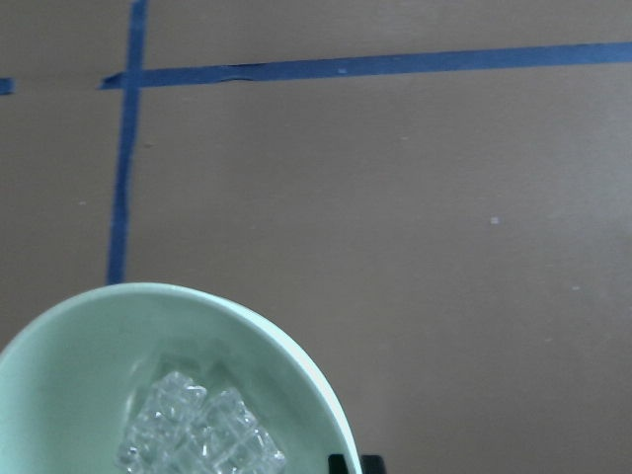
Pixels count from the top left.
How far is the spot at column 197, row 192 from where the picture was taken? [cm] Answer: 23.8 cm
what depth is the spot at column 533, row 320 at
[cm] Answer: 21.0 cm
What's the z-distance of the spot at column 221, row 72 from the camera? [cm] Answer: 24.4 cm
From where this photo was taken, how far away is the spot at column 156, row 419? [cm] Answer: 19.1 cm
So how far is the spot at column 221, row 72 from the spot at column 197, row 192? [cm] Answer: 6.6 cm
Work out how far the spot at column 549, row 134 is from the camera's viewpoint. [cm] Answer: 21.9 cm
